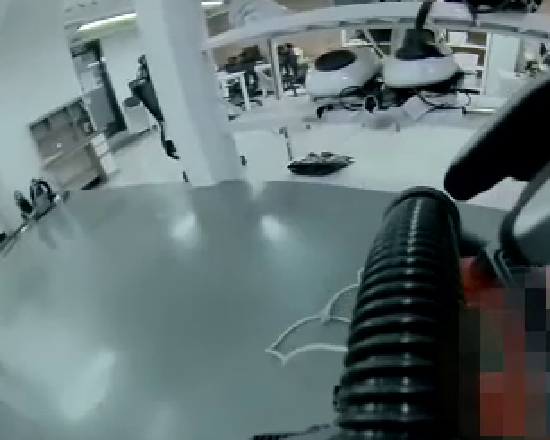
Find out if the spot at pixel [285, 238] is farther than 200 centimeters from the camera no
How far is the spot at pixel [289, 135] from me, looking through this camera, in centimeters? about 200.9 centimeters
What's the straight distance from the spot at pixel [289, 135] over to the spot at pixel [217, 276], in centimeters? about 132.2 centimeters
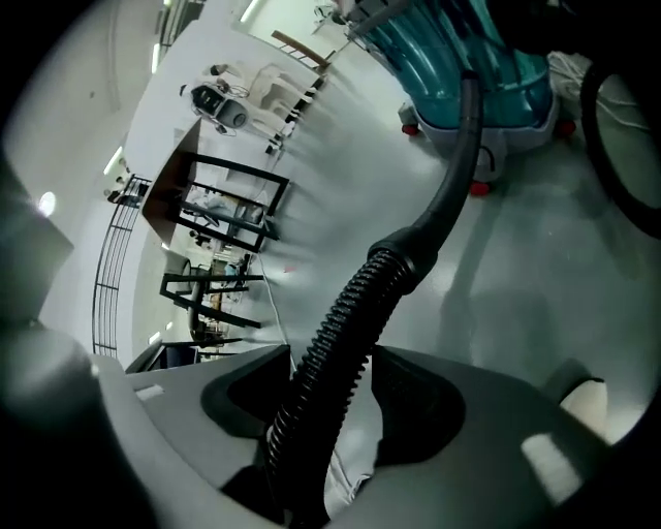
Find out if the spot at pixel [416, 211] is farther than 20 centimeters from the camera yes
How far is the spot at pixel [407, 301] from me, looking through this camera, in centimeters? about 32.0 centimeters
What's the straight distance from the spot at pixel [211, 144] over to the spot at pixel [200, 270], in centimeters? about 230.1 centimeters
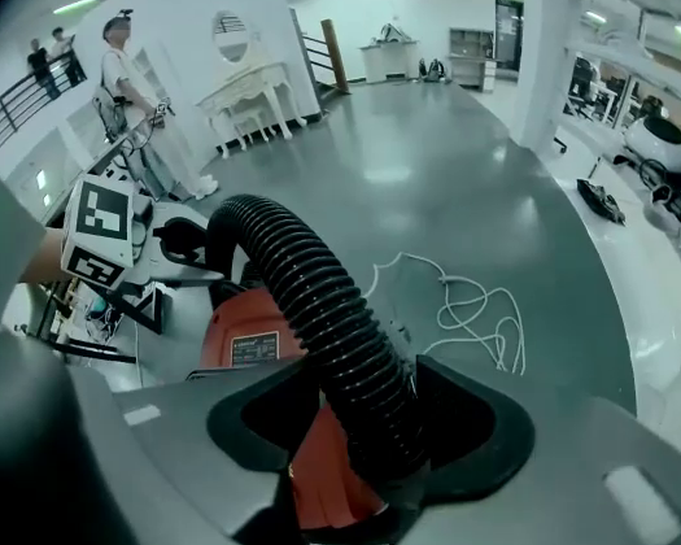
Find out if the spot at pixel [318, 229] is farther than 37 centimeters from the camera yes
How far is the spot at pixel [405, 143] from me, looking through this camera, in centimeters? about 111.3 centimeters
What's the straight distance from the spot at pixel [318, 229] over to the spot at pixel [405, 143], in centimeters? about 87.9 centimeters
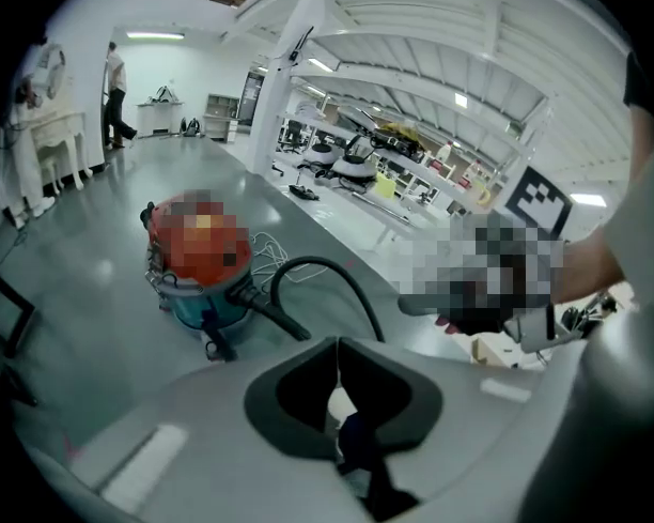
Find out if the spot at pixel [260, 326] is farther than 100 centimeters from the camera no
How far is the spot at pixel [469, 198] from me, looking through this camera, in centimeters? about 74.7 centimeters
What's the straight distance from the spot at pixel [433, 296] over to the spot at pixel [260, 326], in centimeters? about 67.5 centimeters
